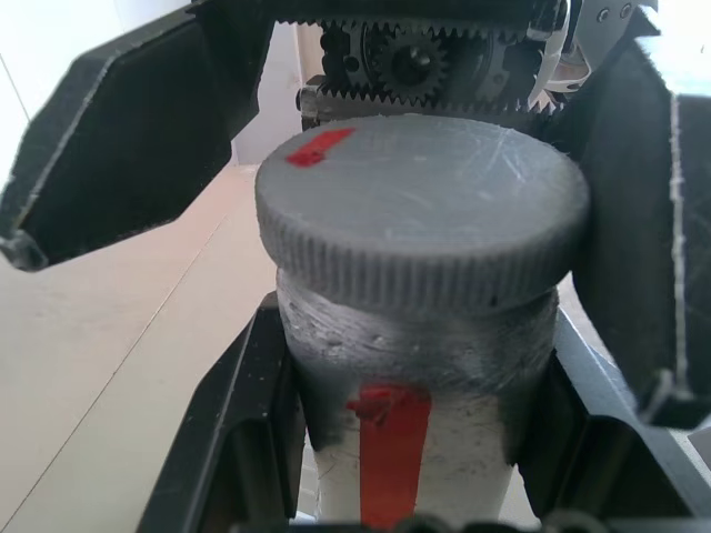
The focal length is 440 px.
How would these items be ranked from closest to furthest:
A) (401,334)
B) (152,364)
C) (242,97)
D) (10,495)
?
1. (401,334)
2. (242,97)
3. (10,495)
4. (152,364)

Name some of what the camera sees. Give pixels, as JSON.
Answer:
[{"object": "lid", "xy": [422, 205]}]

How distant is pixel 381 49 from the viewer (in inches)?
3.48

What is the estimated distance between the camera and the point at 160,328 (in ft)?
1.234

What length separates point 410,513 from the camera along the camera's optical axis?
2.96 inches

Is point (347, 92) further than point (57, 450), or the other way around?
point (57, 450)

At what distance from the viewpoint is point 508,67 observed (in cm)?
8.4

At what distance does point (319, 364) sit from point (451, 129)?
0.043 m

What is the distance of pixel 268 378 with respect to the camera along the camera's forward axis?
6.4 cm

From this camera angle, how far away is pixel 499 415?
0.065m

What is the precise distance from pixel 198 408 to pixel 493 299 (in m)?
0.043

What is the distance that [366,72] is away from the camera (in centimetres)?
9.3

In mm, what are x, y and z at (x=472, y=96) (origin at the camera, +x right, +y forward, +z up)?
(23, 88, 35)

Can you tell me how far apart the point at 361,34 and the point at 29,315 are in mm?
449

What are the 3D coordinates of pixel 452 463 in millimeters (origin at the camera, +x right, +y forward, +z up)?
(15, 68, -31)

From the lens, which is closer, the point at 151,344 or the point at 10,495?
the point at 10,495

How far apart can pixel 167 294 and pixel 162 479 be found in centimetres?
39.5

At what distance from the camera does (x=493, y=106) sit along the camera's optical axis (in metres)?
0.087
